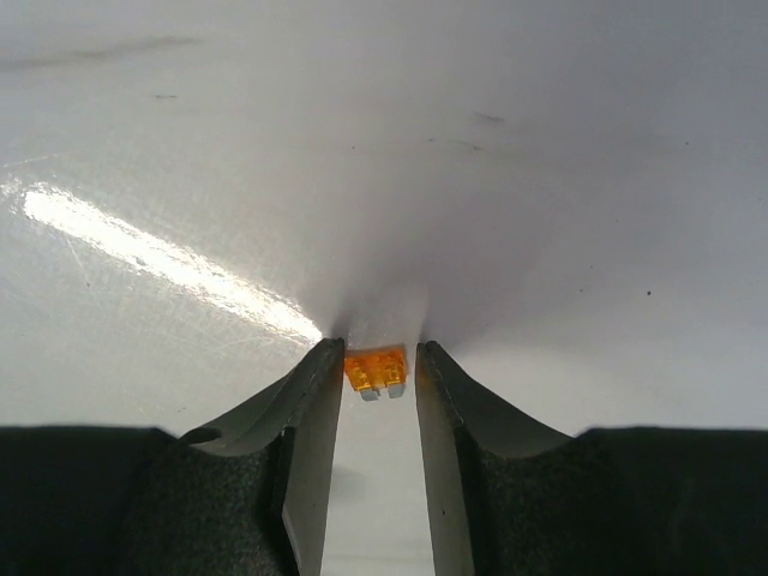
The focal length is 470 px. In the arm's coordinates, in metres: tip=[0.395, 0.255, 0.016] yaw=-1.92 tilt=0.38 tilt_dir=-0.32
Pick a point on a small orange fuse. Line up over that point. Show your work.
Small orange fuse: pixel (377, 369)
Where the gripper would land: (369, 346)
Error right in the picture ≈ 0.002 m
Error up in the picture ≈ -0.007 m
Picture right, in the arm's axes = (cos(yaw), sin(yaw)) = (cos(-1.92), sin(-1.92)) = (-0.342, -0.940)
Picture up, in the arm's axes = (-sin(yaw), cos(yaw)) = (0.940, -0.342)
Move = error right × picture right + error up × picture up = 0.002 × (-0.342, -0.940) + (-0.007) × (0.940, -0.342) = (-0.007, 0.001) m
New position = tip + move = (0.395, 0.255) + (-0.007, 0.001) = (0.388, 0.256) m
Distance to move = √((-0.007)² + 0.001²) = 0.007 m
Lined up before moving (within 0.02 m)? 0.007 < 0.02, so yes
